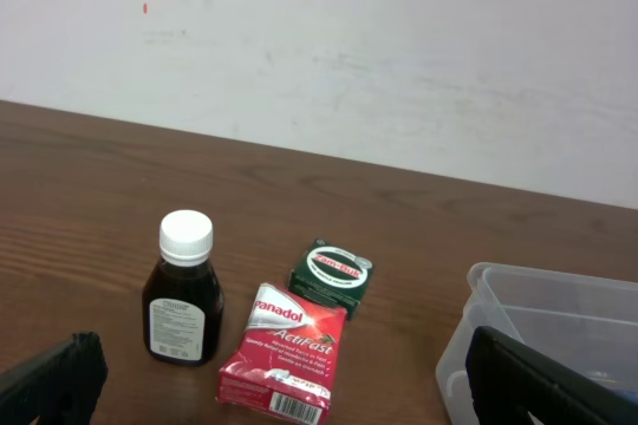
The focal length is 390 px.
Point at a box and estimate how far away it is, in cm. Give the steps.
Location: (330, 276)
Endpoints: (301, 262), (364, 292)
Size in the image = sqrt((364 - 301)**2 + (292 - 262)**2) = 70 px
Real size ~ 5.9 cm
Distance from the camera = focal length * real size / size in the image = 390 * 5.9 / 70 = 32.9 cm
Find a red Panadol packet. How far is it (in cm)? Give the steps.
Location: (278, 372)
Endpoints: (242, 342), (334, 367)
Size in the image = sqrt((334 - 242)**2 + (367 - 342)**2) = 95 px
Real size ~ 6.1 cm
Distance from the camera = focal length * real size / size in the image = 390 * 6.1 / 95 = 25.0 cm
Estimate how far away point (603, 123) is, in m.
0.567
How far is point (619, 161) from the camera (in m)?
0.596
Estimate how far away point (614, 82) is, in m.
0.537
